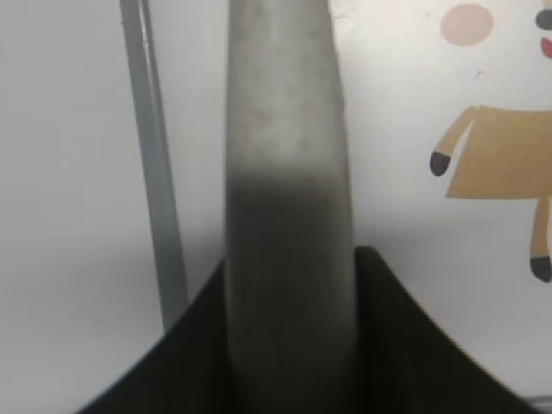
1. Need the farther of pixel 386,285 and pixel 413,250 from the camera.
pixel 413,250
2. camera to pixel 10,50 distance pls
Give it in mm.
180 millimetres
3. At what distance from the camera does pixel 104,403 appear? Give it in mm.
73 millimetres
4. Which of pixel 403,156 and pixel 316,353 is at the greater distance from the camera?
pixel 403,156
